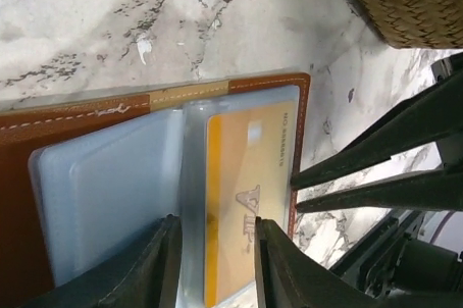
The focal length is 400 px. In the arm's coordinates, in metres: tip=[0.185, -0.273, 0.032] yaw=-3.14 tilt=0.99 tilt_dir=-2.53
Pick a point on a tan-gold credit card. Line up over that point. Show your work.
Tan-gold credit card: at (250, 141)
Where the gripper would land: (198, 220)
Offset right in the picture ≈ 0.028 m
Offset up in the picture ≈ 0.026 m
Picture right, in the arm's axes = (cos(yaw), sin(yaw)) = (cos(-3.14), sin(-3.14)) = (-1.000, -0.002)
Picture up, in the arm's axes = (-sin(yaw), cos(yaw)) = (0.002, -1.000)
Move = offset right · picture right + offset up · picture up = 0.028 · (-1.000, -0.002) + 0.026 · (0.002, -1.000) = (-0.028, -0.026) m
New position = tip + move = (0.185, -0.273) + (-0.028, -0.026) = (0.157, -0.299) m
Length of the move = √((-0.028)² + (-0.026)²) = 0.038 m
Lined up before the move (within 0.02 m)? 0.038 ≥ 0.02, so no
